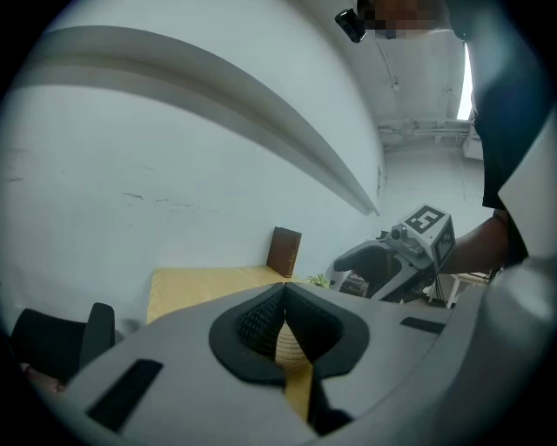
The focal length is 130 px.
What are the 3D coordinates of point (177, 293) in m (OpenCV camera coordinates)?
(-0.288, 0.205, 0.286)

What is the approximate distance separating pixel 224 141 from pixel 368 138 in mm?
1764

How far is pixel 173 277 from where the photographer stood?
13.67 inches

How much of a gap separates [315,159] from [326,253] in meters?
0.81

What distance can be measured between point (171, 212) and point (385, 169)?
3579 millimetres

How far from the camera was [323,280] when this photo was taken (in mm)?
483

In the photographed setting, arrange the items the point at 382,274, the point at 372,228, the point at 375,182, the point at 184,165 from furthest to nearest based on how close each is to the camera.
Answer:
1. the point at 372,228
2. the point at 375,182
3. the point at 184,165
4. the point at 382,274

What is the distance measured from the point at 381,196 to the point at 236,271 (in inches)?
111.16

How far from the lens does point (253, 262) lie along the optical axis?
2.108 feet

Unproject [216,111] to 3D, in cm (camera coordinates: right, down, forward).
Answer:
(-25.7, -43.9, 40.6)

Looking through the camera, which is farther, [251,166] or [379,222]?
[379,222]

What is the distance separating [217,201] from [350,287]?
1944mm

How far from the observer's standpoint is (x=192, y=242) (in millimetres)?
443

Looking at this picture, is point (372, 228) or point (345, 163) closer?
point (345, 163)

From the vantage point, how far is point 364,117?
120.9 centimetres

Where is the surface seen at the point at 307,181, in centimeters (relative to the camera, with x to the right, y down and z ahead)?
(17.9, -26.1, 83.5)

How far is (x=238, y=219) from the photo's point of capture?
0.56 meters

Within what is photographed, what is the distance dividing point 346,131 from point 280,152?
63.9 cm

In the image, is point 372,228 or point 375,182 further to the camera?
point 372,228

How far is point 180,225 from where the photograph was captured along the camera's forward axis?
0.41 m

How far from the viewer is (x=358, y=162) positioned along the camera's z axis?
105.0cm

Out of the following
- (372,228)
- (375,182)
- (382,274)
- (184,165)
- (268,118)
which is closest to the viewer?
(382,274)

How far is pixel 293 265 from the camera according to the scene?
61.0cm
